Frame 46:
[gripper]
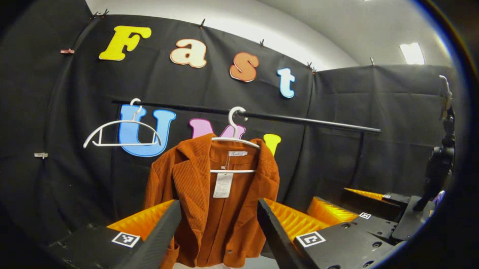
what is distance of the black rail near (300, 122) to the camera 0.376 m.
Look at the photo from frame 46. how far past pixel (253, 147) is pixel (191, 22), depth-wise 0.438 m.
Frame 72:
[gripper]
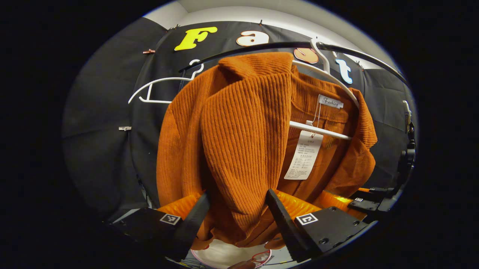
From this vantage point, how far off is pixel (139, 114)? 0.664 m.
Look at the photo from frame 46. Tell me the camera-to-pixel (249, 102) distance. 1.017 m.
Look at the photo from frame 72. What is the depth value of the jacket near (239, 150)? 0.097 m.
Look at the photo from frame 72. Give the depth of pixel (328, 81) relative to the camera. 0.544 m.
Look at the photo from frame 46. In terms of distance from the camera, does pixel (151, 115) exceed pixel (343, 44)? No.
